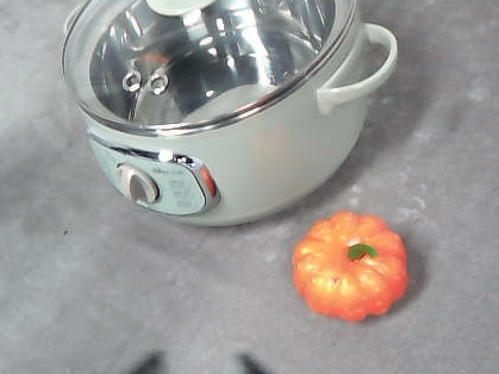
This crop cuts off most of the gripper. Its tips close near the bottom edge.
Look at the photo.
In your own frame, how far and which ways do you need to move to touch the pot seen at (x=249, y=155)?
Answer: 3.8 cm right, 0.2 cm up and 27.7 cm forward from the fingertips.
